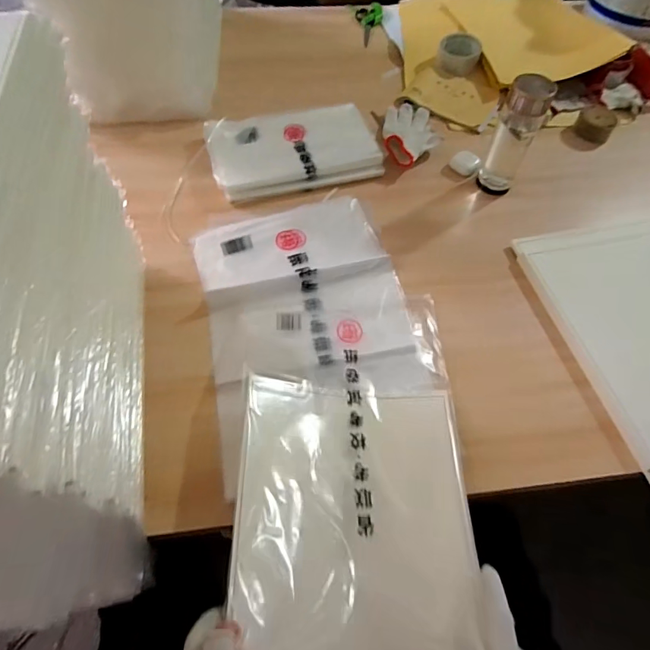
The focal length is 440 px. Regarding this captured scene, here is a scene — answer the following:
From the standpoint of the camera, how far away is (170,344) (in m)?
0.621

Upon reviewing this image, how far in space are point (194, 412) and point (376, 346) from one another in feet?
0.853

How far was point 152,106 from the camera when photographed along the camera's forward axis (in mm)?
836

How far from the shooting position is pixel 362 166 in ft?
2.590

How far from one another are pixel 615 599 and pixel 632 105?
1.366 metres

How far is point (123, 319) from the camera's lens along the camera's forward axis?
1.736ft

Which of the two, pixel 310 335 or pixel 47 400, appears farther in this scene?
pixel 310 335

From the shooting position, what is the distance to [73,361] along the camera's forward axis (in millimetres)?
366

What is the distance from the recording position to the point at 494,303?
27.03 inches

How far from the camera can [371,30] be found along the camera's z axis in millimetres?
1048

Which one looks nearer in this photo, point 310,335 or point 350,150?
point 310,335

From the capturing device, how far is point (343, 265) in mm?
679

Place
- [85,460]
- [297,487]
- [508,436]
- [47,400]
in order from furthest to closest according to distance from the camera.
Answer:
1. [508,436]
2. [297,487]
3. [85,460]
4. [47,400]

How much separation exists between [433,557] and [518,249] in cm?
48.4

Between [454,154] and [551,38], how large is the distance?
435 mm

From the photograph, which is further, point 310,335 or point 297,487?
point 310,335

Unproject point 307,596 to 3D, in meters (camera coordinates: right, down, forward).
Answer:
(-0.016, 0.252, 0.417)

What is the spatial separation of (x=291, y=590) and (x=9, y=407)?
293 mm

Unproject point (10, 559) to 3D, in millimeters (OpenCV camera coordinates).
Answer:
(-182, 136, 263)

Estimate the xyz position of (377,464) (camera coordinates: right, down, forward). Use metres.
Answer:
(0.062, 0.164, 0.526)

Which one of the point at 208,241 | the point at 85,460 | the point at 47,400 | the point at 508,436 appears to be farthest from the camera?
the point at 208,241

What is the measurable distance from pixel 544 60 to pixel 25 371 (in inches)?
43.58

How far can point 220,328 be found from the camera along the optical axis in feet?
2.069
